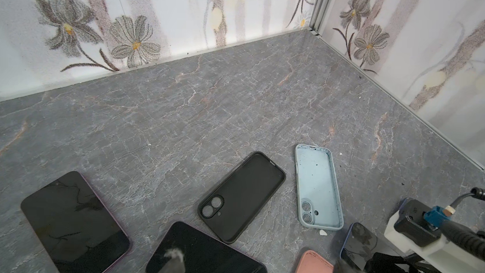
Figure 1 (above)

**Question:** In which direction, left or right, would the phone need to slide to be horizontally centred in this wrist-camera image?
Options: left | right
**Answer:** right

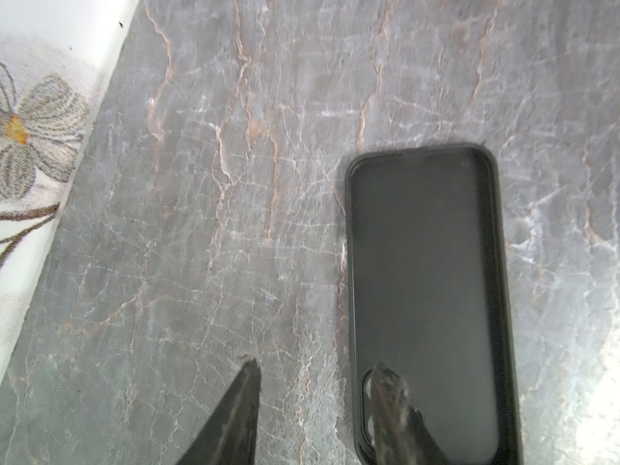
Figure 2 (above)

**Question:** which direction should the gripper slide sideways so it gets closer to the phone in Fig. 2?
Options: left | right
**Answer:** right

